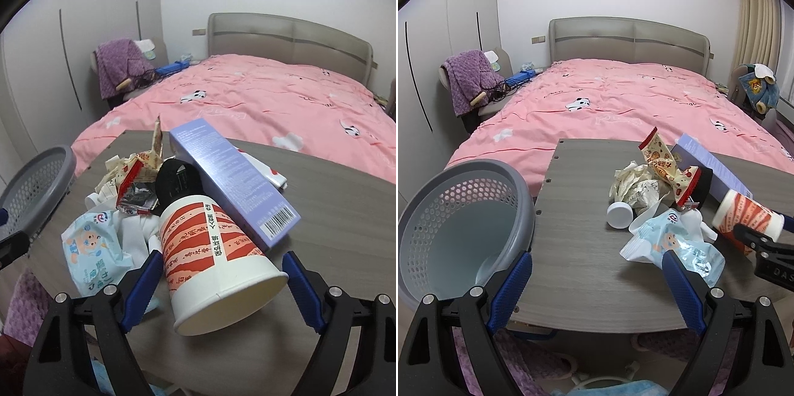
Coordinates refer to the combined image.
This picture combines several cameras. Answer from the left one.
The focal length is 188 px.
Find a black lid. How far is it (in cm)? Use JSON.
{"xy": [177, 180], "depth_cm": 14.6}
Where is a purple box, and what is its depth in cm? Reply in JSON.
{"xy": [232, 177], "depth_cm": 16.3}
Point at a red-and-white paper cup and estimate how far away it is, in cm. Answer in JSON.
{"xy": [216, 259], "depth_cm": 8.8}
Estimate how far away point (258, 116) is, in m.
0.48
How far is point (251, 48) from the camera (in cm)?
149.3
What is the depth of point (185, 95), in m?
0.62
